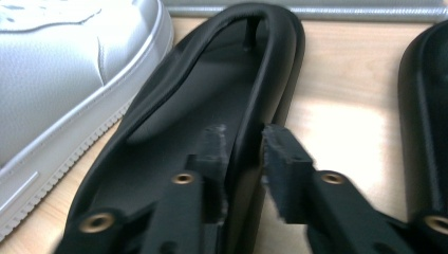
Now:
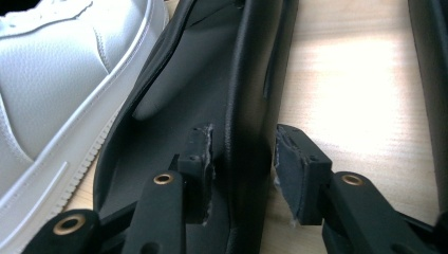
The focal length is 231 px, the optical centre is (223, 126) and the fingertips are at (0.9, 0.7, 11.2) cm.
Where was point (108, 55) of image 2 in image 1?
[107, 67]
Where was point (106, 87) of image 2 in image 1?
[97, 99]
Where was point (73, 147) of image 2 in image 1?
[49, 157]
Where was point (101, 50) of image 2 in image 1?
[102, 61]
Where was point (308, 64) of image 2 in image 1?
[304, 119]
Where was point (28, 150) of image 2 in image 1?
out of view
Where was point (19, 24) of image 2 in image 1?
[18, 19]
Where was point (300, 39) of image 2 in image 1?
[300, 94]
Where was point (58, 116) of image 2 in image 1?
[40, 123]
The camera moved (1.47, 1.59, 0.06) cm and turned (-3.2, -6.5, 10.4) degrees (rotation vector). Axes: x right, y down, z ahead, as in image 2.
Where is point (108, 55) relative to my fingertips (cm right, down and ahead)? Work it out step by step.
In image 1: (107, 67)
Lens distortion: small
Corrected for the turn = (107, 67) rotated by (3.2, 6.5, -10.4) degrees = (127, 75)
Parallax in y = 75 - 55 = 20 px
Pixels from centre = 75 - 126 = -51 px
Depth = (focal length * move down - pixels from centre * move ahead) / parallax = (231 * 1.59 - (-51) * 0.06) / 20 = (367.29 - (-3.06)) / 20 = 370.35 / 20 = 18.5 cm
Right of the camera = (x - centre x) * depth / focal length = (108 - 223) * 18.5 / 231 = -9.2 cm
Down from the camera = (y - centre y) * depth / focal length = (55 - 126) * 18.5 / 231 = -5.7 cm
Offset = (right, down, depth) - fingertips = (-9.2, -5.7, 18.5) - (0.9, 0.7, 11.2) = (-10.1, -6.4, 7.3) cm
Between the fingers? no
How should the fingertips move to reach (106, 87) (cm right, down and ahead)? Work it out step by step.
In image 1: (97, 99)
Lens distortion: small
Corrected for the turn = (97, 99) rotated by (3.2, 6.5, -10.4) degrees = (125, 108)
Parallax in y = 108 - 87 = 21 px
Pixels from centre = 108 - 126 = -18 px
Depth = (focal length * move down - pixels from centre * move ahead) / parallax = (231 * 1.59 - (-18) * 0.06) / 21 = (367.29 - (-1.08)) / 21 = 368.37 / 21 = 17.5 cm
Right of the camera = (x - centre x) * depth / focal length = (106 - 223) * 17.5 / 231 = -8.9 cm
Down from the camera = (y - centre y) * depth / focal length = (87 - 126) * 17.5 / 231 = -3.0 cm
Offset = (right, down, depth) - fingertips = (-8.9, -3.0, 17.5) - (0.9, 0.7, 11.2) = (-9.8, -3.7, 6.3) cm
Between the fingers? no
